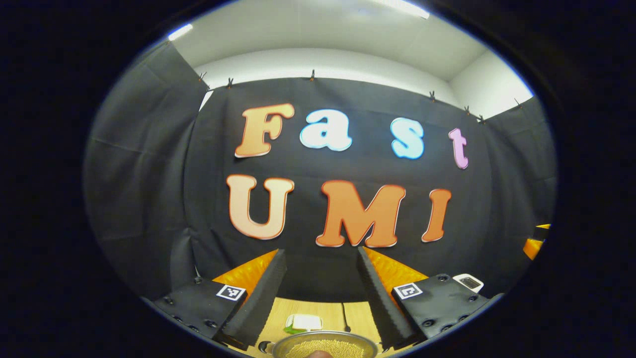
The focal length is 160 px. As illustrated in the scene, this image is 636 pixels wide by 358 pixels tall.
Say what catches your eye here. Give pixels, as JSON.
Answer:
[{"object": "metal pot", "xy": [323, 346]}, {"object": "dark panel", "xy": [468, 281]}]

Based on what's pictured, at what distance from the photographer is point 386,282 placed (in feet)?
0.255

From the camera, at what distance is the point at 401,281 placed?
7.4 cm
